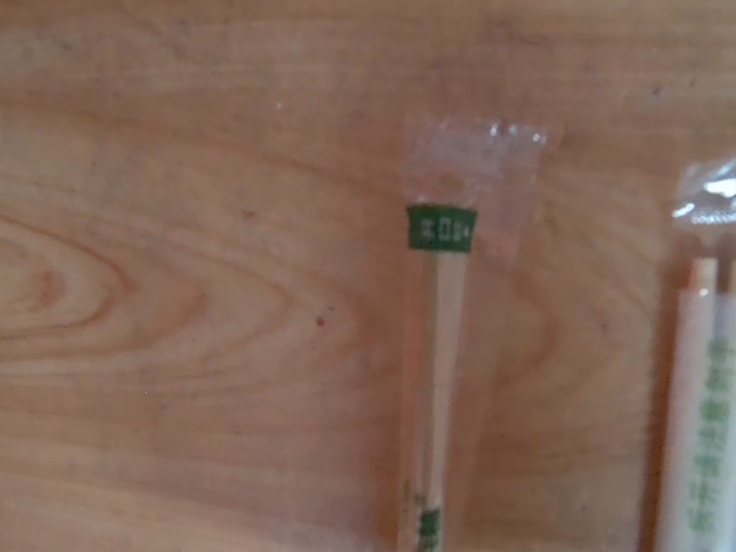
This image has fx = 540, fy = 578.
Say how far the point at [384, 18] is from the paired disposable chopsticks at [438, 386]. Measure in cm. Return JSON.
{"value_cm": 6.0}

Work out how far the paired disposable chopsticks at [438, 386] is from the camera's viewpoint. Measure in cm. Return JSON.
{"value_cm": 9.5}

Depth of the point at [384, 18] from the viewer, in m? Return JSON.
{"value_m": 0.096}

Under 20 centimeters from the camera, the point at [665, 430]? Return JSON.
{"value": true}

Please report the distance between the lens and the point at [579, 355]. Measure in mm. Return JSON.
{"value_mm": 90}

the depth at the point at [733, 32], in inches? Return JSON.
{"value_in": 3.2}

